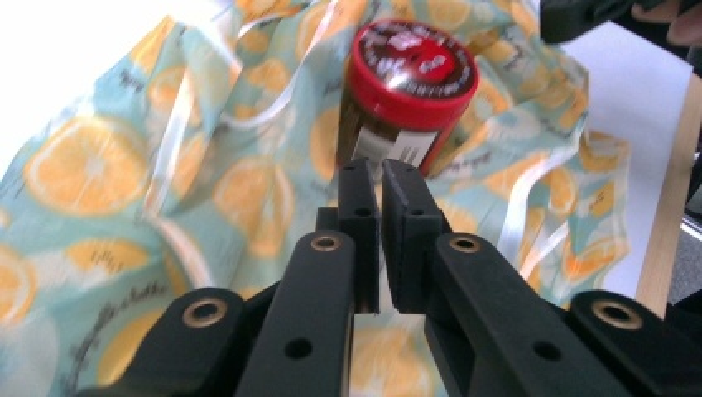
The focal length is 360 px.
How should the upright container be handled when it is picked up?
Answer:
Grip it firmly around its sides and keep it upright while lifting.
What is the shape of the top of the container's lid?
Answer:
Round and flat
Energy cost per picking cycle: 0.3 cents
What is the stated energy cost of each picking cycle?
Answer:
The stated energy cost is 0.3 cents per picking cycle.
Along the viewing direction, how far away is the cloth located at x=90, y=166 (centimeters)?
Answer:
15.4 centimeters.
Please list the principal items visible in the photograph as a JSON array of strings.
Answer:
["jar with a red lid", "fabric printed with orange slices", "black gripper jaws", "white tabletop"]
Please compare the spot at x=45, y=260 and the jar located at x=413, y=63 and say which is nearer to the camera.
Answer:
The spot at x=45, y=260 is closer.
